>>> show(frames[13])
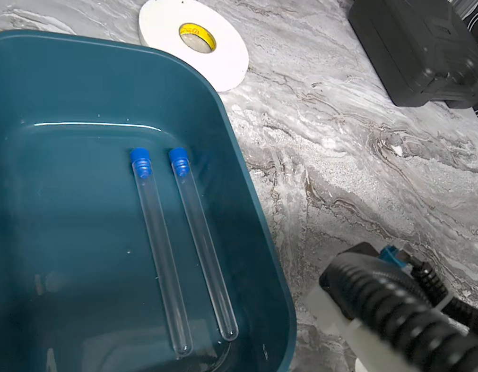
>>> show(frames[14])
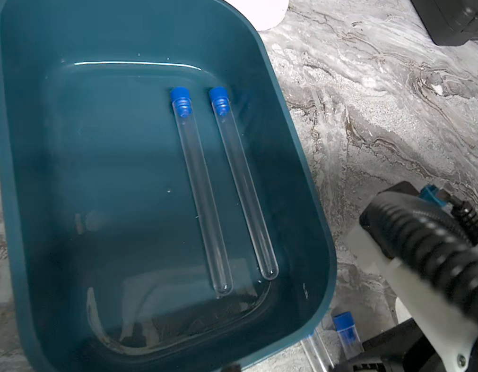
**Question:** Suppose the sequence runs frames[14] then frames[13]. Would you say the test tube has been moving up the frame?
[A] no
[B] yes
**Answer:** A

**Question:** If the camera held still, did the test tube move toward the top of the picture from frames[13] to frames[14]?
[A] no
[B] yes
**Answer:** B

